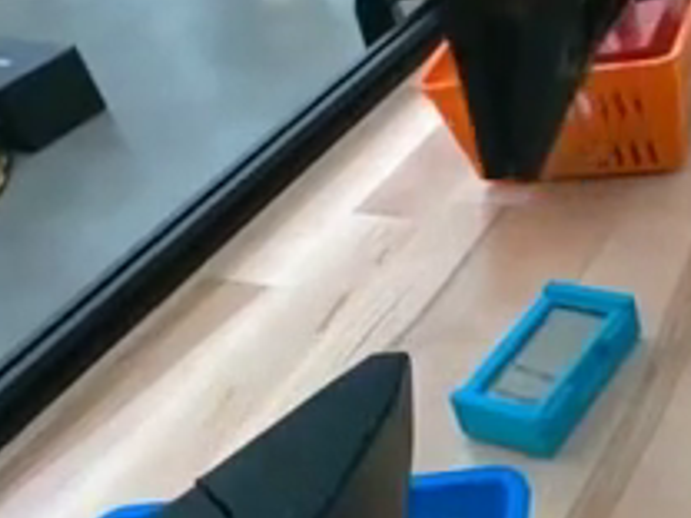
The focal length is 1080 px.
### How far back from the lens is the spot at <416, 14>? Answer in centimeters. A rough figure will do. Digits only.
64

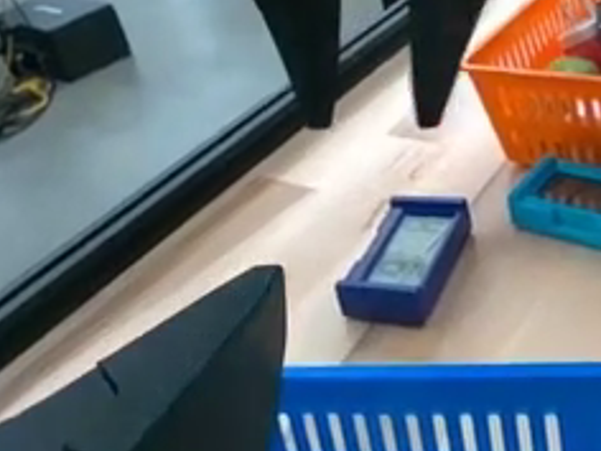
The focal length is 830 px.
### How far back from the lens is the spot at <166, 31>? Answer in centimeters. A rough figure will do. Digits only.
336

